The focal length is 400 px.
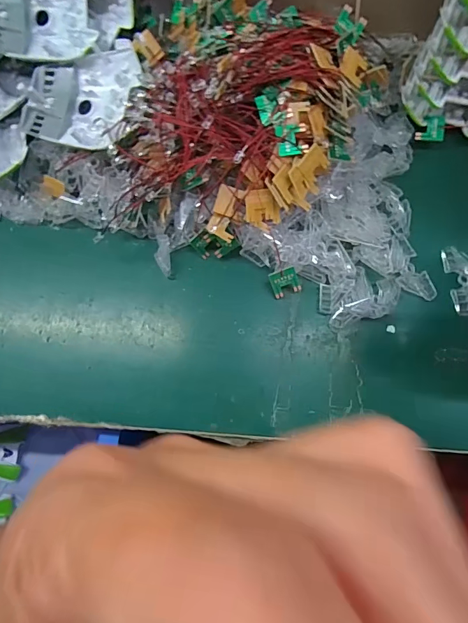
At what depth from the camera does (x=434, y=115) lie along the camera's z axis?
39.1cm

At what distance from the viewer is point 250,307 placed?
37.1cm

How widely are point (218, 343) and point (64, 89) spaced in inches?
10.90

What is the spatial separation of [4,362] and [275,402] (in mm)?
247

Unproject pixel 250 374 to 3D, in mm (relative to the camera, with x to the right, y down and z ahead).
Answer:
(15, 57, 359)

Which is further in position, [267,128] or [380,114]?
[380,114]

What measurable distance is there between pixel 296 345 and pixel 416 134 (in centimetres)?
24.2

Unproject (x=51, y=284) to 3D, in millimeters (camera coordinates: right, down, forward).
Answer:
(-173, -26, 375)

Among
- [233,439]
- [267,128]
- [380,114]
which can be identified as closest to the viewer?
[267,128]

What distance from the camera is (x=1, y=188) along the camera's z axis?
381 mm

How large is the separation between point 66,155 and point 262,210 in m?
0.195

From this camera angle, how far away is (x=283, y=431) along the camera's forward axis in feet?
1.148

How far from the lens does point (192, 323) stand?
1.208ft

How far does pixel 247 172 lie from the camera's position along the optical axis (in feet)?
1.060

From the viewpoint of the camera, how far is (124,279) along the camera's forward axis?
1.235 ft

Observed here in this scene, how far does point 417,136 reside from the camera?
1.284ft

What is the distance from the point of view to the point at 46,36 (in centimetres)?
37.0

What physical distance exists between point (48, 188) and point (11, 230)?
0.182ft

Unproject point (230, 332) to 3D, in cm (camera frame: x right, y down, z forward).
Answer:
(-0.3, 1.9, 36.6)

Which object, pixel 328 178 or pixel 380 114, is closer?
pixel 328 178

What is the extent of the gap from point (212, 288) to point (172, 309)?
42mm

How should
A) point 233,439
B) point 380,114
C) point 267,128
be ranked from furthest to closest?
point 380,114
point 233,439
point 267,128
